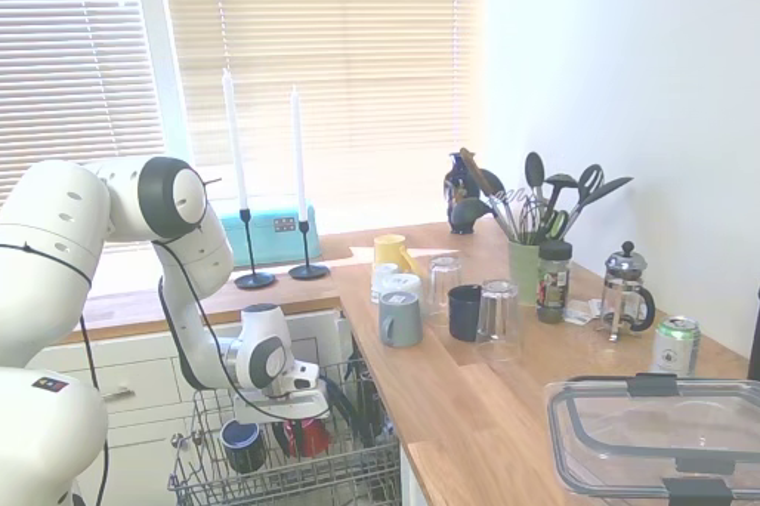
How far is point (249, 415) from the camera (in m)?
1.194
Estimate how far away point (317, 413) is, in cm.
118.2
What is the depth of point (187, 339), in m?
1.001
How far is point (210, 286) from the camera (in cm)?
89.9
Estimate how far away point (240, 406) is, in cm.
118.7
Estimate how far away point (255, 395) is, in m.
1.175
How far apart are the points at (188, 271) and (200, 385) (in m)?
0.257
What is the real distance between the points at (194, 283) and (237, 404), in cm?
37.2
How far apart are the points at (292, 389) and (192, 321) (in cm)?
25.5
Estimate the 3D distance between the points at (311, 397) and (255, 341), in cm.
20.0
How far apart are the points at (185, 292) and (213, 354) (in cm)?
15.6
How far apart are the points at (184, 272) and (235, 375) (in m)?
0.224
